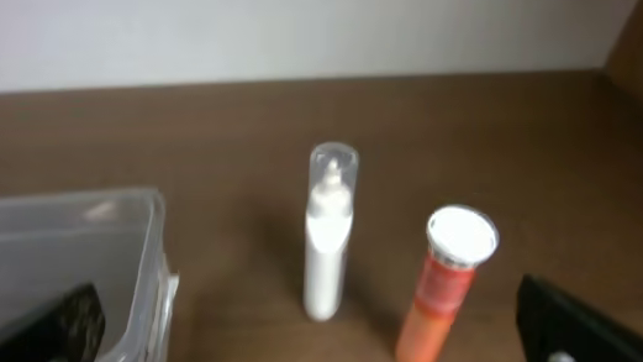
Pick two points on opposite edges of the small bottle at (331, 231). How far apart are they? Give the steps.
Actual span ≈ 2.7 cm
Edges: (306, 230), (348, 233)
Span in pixels = √((348 − 306)² + (233 − 230)²) = 42 px
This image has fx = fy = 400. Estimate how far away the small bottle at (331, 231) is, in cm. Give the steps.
Depth = focal length × actual span ÷ span in pixels = 400 × 2.7 ÷ 42 = 25.7 cm
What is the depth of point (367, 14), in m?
0.580
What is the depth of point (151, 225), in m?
0.261
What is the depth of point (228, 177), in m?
0.449
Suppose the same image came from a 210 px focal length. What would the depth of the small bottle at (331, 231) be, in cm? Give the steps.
Depth = focal length × actual span ÷ span in pixels = 210 × 2.7 ÷ 42 = 13.5 cm
